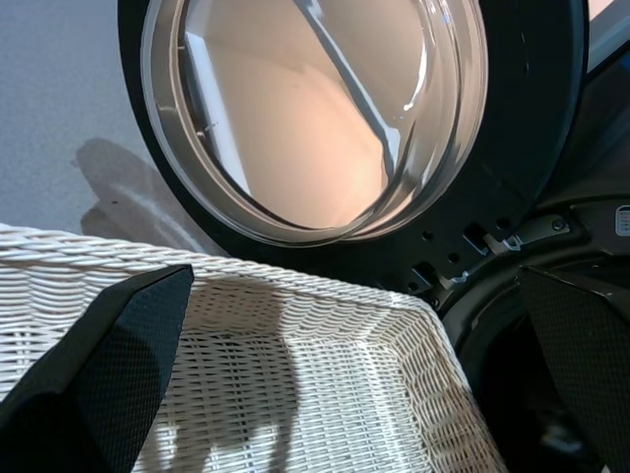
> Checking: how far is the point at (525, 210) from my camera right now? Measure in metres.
approx. 0.308 m
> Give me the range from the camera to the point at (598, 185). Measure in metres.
approx. 0.305 m
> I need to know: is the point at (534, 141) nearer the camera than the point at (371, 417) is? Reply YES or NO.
YES
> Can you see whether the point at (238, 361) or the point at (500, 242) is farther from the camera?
the point at (500, 242)
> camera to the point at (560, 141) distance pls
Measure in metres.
approx. 0.274 m
